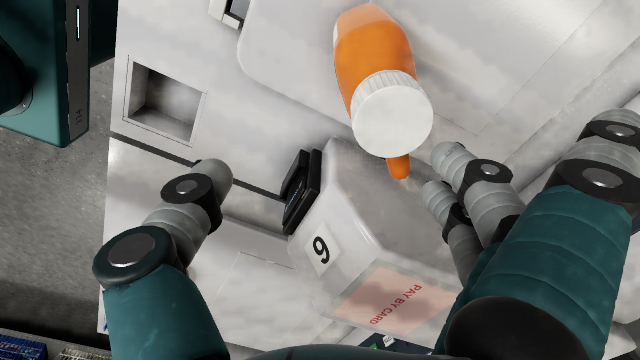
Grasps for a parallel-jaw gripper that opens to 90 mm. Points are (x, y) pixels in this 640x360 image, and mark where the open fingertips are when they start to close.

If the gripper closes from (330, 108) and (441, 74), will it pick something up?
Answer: Yes

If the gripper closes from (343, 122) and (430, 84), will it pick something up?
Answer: Yes

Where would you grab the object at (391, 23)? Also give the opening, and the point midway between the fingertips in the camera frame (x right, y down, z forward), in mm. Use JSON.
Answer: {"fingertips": [[332, 111], [433, 67]], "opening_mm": 69, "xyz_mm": [40, -59, 193]}

